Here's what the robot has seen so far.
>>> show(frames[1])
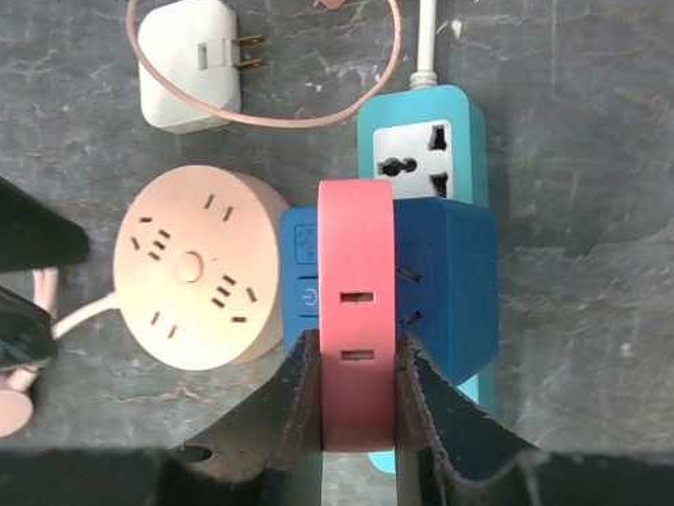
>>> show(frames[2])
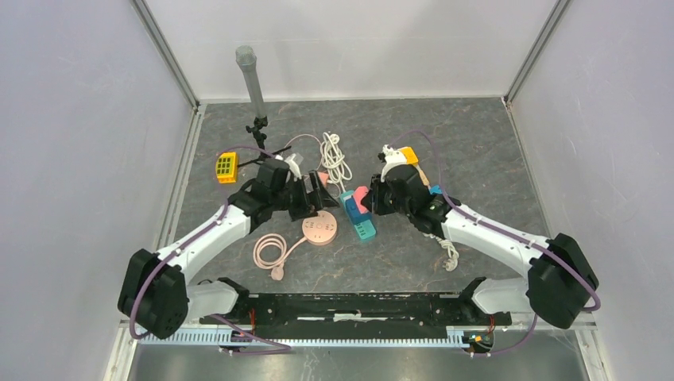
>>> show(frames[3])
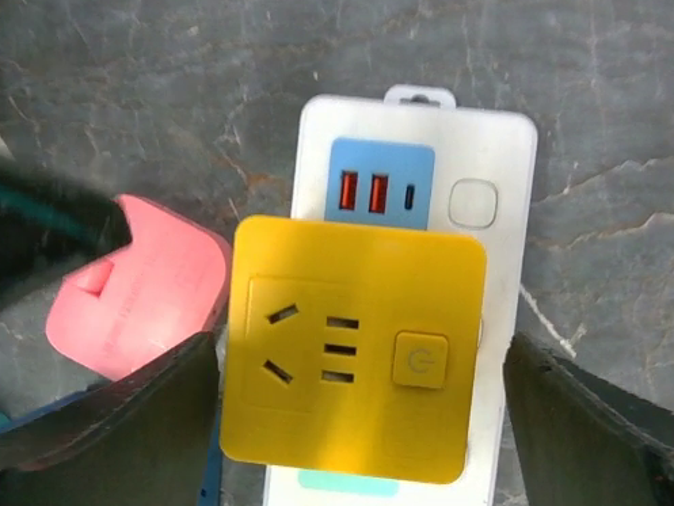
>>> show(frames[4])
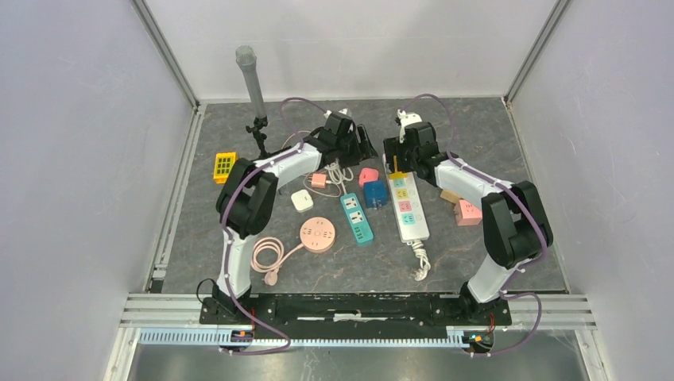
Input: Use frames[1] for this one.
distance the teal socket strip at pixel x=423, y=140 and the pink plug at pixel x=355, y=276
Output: 12.8 centimeters
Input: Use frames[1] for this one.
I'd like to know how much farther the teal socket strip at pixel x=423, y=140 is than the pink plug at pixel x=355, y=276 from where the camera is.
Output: 11.4 centimeters
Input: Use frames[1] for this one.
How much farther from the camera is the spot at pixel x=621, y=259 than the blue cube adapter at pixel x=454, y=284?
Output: 5.8 centimeters
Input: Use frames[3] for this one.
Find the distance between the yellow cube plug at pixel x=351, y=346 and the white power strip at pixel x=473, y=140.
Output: 8.8 centimeters
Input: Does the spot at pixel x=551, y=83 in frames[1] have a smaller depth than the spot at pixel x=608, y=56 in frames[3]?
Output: nope
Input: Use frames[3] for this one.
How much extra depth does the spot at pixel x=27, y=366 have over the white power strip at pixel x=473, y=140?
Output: 5.0 centimeters
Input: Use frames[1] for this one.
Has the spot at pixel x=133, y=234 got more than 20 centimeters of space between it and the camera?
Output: yep
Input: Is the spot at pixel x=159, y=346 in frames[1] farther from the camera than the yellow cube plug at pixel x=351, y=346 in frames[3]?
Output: yep
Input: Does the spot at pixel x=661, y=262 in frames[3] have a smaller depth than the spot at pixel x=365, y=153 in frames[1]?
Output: yep
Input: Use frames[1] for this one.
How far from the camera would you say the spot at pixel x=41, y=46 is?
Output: 38.4 centimeters
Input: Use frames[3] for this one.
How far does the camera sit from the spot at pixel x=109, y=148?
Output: 23.4 centimeters
